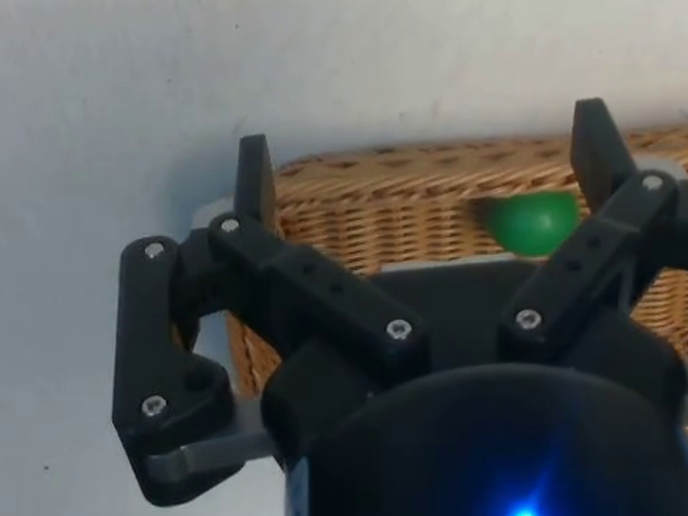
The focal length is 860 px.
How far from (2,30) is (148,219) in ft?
0.397

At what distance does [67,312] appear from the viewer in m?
0.502

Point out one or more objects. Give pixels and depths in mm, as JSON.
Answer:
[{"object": "ball", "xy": [530, 222], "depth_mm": 416}]

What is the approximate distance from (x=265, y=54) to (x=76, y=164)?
0.115 metres

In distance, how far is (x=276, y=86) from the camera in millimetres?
420

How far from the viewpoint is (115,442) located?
1.899ft

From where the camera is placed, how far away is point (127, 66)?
1.339 feet

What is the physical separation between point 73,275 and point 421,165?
213 mm

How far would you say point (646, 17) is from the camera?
0.409 metres

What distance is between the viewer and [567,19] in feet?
1.335

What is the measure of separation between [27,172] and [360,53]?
0.181 metres

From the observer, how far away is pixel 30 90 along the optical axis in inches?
16.26

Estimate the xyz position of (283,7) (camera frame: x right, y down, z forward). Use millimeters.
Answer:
(-28, -114, 395)

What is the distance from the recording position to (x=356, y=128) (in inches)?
17.23

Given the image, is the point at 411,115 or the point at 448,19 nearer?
the point at 448,19

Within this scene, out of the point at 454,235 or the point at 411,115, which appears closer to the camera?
the point at 411,115

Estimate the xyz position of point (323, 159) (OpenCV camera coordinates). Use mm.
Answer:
(-10, -50, 436)

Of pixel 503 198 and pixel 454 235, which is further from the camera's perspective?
pixel 454 235
